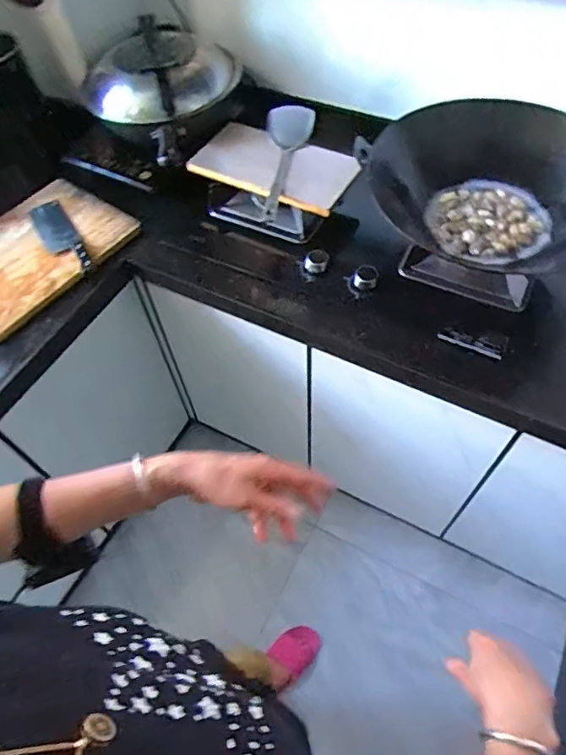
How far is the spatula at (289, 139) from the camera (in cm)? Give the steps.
Edges: (282, 105), (272, 220)
Actual size ~ 22.6 cm
Size in the image = sqrt((282 - 272)**2 + (220 - 105)**2) = 115 px
Focal length ~ 510 px
Depth = focal length * actual size / size in the image = 510 * 22.6 / 115 = 100.2 cm
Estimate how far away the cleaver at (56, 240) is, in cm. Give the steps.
Edges: (41, 203), (84, 273)
Actual size ~ 16.6 cm
Size in the image = sqrt((84 - 41)**2 + (273 - 203)**2) = 82 px
Depth = focal length * actual size / size in the image = 510 * 16.6 / 82 = 103.2 cm
